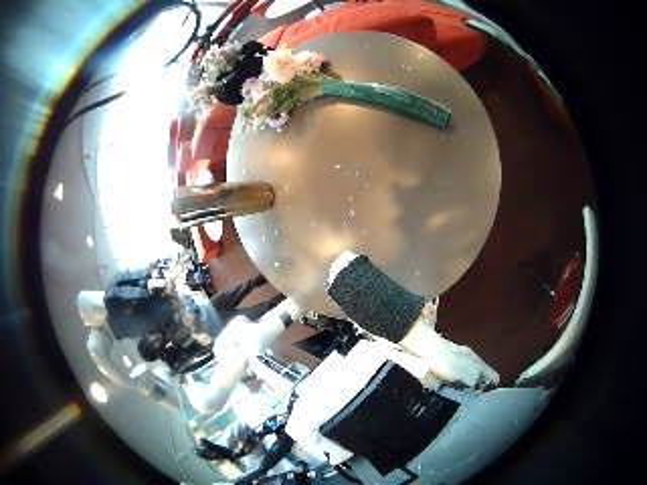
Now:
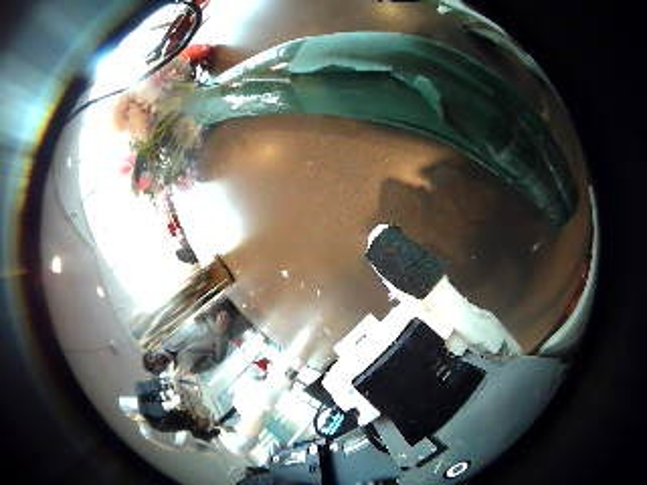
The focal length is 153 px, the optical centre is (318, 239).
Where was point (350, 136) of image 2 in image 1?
[381, 110]
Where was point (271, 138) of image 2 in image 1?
[354, 107]
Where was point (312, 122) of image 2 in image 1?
[370, 105]
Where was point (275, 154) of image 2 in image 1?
[354, 112]
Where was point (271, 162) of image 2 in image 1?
[351, 114]
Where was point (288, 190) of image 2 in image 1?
[355, 124]
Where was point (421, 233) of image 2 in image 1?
[400, 134]
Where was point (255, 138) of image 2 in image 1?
[346, 106]
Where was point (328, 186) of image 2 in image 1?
[372, 122]
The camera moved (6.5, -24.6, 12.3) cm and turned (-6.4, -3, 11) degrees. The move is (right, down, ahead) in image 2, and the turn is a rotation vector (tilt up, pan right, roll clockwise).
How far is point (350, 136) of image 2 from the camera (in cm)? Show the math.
In image 1: (381, 110)
Lens distortion: too large to triangulate
Estimated depth ~ 7.2 cm
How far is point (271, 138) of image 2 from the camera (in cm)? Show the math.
In image 1: (354, 107)
Lens distortion: too large to triangulate
Estimated depth ~ 9.8 cm
